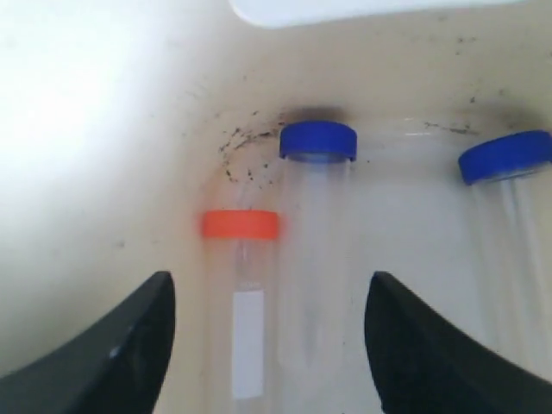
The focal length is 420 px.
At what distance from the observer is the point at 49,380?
0.215 feet

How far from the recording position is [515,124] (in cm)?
18.8

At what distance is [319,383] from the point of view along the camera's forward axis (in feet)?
0.644

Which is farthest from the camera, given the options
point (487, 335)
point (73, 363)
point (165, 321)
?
point (487, 335)

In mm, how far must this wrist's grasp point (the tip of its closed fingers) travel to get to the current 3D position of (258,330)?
91

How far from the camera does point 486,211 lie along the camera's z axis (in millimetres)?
189

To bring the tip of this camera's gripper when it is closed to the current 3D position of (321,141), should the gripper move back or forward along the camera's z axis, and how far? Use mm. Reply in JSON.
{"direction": "forward", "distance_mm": 66}

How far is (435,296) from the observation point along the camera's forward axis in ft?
0.622

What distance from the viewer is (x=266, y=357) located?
0.202m

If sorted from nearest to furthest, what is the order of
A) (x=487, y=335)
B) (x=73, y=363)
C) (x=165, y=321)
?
1. (x=73, y=363)
2. (x=165, y=321)
3. (x=487, y=335)

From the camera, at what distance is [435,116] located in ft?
0.638

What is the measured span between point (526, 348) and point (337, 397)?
8.3cm

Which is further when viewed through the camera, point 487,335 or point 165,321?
point 487,335

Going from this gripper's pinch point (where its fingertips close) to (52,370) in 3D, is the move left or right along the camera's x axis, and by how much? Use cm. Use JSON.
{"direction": "left", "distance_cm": 3.5}

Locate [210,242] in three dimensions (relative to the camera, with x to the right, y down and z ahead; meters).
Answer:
(-0.031, 0.024, 0.206)

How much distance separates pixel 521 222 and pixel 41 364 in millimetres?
186

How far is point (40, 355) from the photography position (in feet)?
0.351

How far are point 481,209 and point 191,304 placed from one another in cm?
13.6

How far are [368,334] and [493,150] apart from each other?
10.2 cm

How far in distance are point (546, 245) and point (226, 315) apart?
146 millimetres

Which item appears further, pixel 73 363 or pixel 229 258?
pixel 229 258

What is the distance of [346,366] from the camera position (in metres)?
0.195

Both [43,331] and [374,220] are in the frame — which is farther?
[374,220]

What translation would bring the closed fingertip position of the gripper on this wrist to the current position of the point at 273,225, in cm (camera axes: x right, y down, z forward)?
(0.0, -1.6, 8.1)

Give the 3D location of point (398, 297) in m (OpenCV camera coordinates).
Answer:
(0.030, 0.025, 0.103)

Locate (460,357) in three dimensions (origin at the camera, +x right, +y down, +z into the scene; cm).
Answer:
(3.4, 3.0, 7.9)

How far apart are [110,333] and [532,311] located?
0.173 metres
